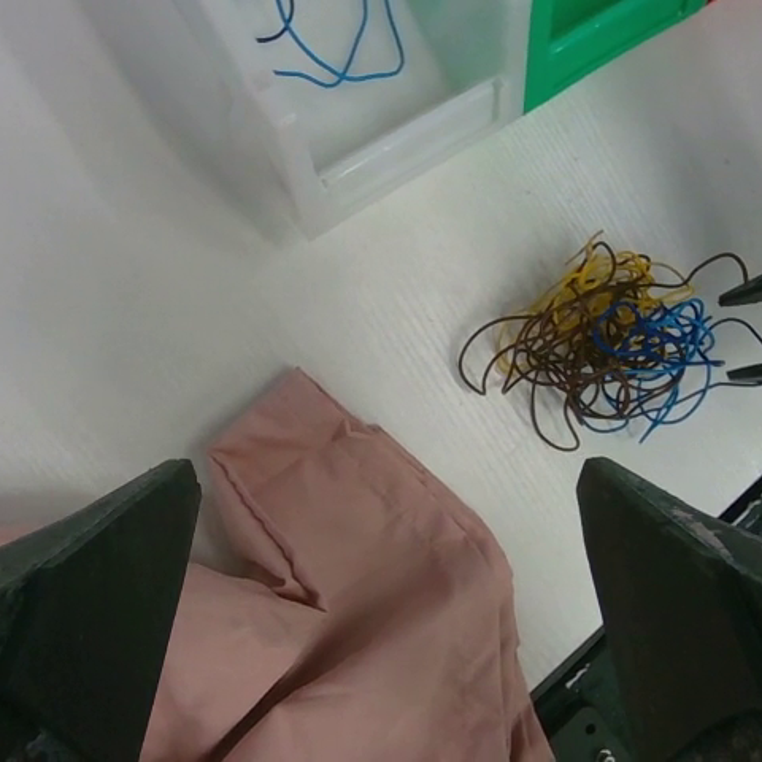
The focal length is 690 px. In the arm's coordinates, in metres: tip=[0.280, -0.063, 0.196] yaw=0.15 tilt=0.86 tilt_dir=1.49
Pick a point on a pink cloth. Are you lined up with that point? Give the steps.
Pink cloth: at (340, 659)
Going straight down, the gripper lands at: (293, 406)
Gap right in the picture ≈ 0.020 m
Gap up in the picture ≈ -0.122 m
Picture right, in the arm's axes = (cos(yaw), sin(yaw)) = (cos(0.15), sin(0.15)) = (0.989, 0.149)
Picture up, in the arm's axes = (-sin(yaw), cos(yaw)) = (-0.149, 0.989)
Move = gap right × picture right + gap up × picture up = 0.020 × (0.989, 0.149) + (-0.122) × (-0.149, 0.989) = (0.038, -0.118) m
Goal = tip + move = (0.280, -0.063) + (0.038, -0.118) = (0.318, -0.181) m
Distance to move = √(0.038² + (-0.118)²) = 0.124 m
Lined up (within 0.02 m)? 0.124 ≥ 0.02, so no
